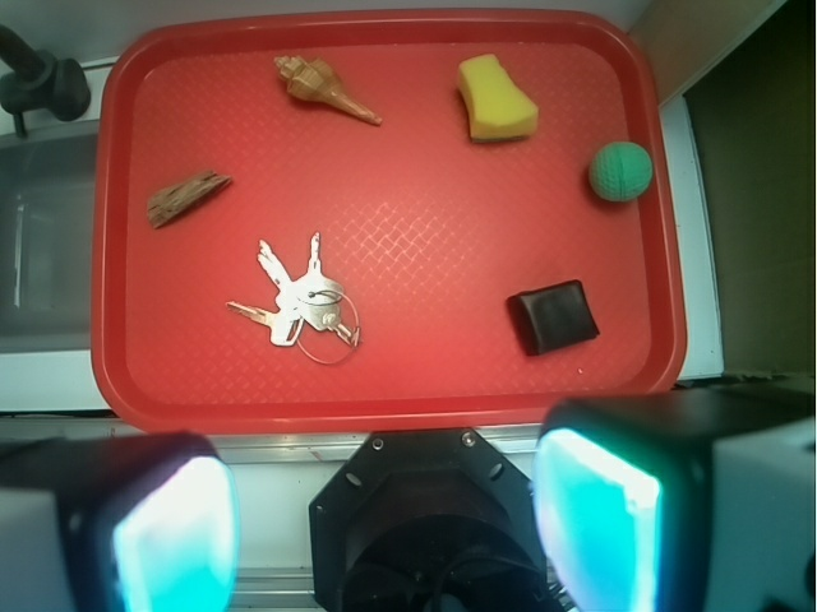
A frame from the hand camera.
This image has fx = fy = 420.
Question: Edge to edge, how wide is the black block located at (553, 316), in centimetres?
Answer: 4.8 cm

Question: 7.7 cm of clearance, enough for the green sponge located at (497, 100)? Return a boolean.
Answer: True

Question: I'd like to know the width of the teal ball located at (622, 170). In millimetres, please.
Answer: 41 mm

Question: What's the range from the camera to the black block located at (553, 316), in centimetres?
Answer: 27.1 cm

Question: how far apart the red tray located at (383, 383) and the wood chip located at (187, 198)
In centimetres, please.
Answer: 18.8 cm

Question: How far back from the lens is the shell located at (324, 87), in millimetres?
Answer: 289 mm

